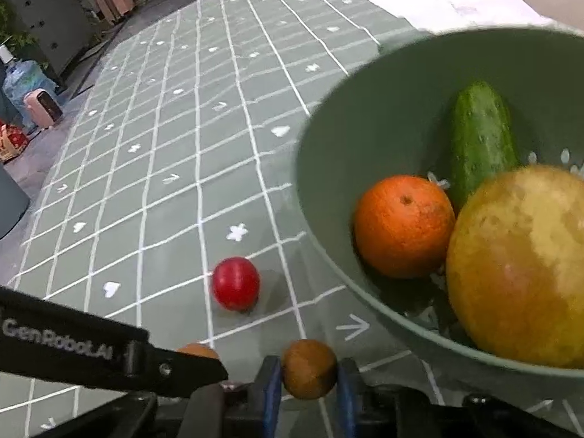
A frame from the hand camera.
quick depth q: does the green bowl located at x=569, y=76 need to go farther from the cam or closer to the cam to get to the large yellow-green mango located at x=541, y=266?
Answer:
closer
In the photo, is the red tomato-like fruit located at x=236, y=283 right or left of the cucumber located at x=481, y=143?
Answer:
left
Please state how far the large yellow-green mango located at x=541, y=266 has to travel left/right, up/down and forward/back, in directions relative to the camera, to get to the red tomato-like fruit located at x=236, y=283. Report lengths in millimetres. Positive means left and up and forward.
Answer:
(+97, -8, +119)
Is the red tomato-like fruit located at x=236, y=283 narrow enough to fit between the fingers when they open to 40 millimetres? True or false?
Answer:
True.
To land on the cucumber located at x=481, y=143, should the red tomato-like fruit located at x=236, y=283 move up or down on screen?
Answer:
up
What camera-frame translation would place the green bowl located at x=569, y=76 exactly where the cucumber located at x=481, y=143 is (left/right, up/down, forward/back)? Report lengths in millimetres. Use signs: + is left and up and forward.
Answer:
(+62, -47, -1)
